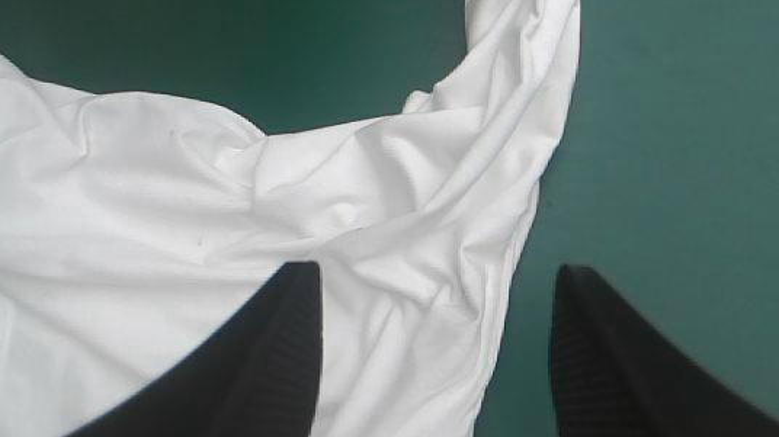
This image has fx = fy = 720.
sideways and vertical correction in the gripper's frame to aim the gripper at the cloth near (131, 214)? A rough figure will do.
left 17 cm, down 12 cm
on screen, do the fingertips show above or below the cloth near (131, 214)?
below
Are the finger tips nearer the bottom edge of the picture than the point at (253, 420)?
no
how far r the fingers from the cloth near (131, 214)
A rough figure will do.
approximately 34 cm
